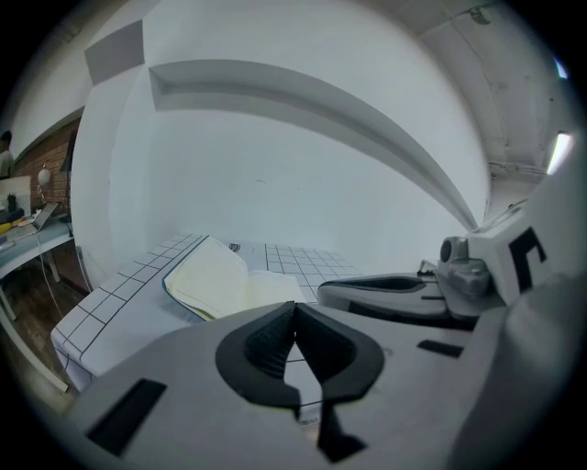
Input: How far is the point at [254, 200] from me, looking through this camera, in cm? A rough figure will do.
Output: Around 59 cm.
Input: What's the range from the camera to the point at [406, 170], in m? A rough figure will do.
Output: Roughly 0.75 m from the viewpoint.
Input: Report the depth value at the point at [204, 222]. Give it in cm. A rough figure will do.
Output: Roughly 56 cm from the viewpoint.
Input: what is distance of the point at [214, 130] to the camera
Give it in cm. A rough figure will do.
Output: That's 46 cm.
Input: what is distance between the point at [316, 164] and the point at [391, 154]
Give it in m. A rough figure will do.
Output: Straight line: 0.53 m.
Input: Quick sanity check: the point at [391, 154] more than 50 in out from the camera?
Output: Nope
